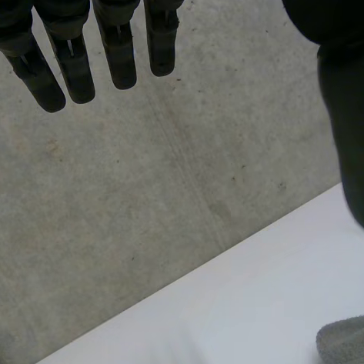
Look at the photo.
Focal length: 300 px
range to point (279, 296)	0.523 m.
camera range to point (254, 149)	0.766 m.
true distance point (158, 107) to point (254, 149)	0.262 m.
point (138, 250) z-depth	0.699 m.
